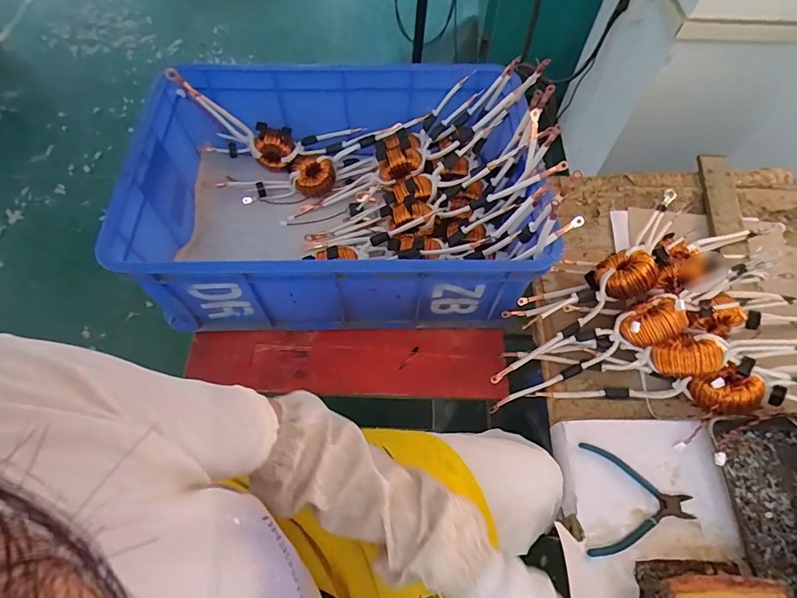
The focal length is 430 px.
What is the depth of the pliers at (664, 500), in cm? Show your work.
Opposite edges: (578, 444), (695, 518)
True size across the line of sight: about 17.1 cm
Size in pixels = sqrt((695 - 578)^2 + (518 - 444)^2) = 138 px
Distance = focal length * true size / size in pixels = 430 * 17.1 / 138 = 53.3 cm
